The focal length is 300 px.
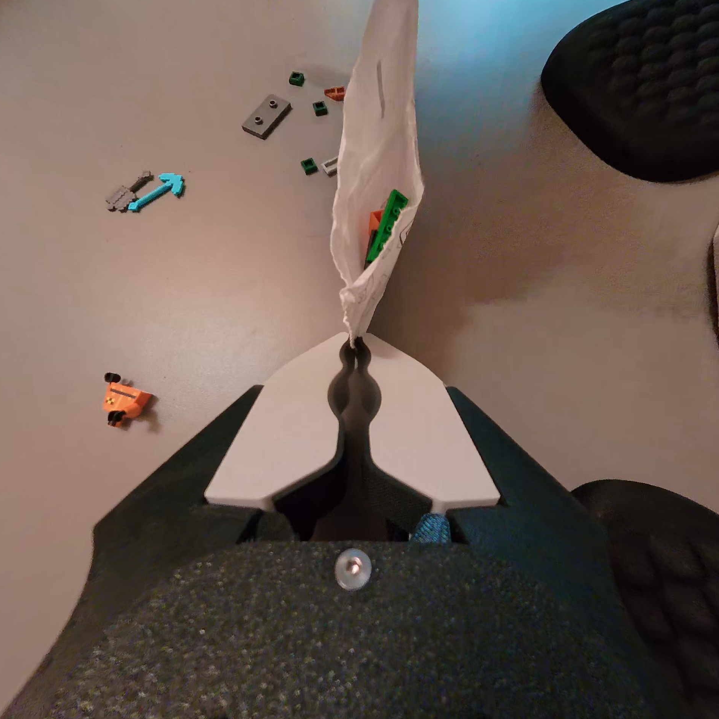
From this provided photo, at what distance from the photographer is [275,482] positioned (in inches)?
2.60

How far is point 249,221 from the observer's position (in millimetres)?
178

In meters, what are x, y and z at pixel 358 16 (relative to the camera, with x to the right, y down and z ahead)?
(-0.001, -0.252, 0.225)

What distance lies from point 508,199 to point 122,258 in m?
0.224

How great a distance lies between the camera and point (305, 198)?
0.182m

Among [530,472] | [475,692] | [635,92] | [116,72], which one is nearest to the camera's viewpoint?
[475,692]

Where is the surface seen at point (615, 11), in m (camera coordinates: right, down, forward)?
(0.161, -0.218, 0.193)

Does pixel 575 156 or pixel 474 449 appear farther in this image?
pixel 575 156

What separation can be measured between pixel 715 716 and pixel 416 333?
165 mm

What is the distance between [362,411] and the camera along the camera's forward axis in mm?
147

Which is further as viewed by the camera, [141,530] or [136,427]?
[136,427]

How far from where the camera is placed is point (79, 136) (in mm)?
196

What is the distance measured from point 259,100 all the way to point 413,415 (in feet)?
0.776

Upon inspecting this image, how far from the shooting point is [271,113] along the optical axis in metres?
0.196

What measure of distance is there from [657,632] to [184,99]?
1.182 ft

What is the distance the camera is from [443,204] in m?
0.179

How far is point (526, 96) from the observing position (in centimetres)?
20.1

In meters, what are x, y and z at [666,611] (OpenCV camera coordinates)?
(0.107, 0.088, 0.107)

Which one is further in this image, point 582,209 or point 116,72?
point 116,72

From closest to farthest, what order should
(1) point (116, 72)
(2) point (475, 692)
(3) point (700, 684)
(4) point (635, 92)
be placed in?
1. (2) point (475, 692)
2. (3) point (700, 684)
3. (4) point (635, 92)
4. (1) point (116, 72)

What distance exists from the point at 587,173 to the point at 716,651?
0.226 m

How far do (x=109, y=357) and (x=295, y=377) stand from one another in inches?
4.78

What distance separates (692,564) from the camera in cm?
11.1
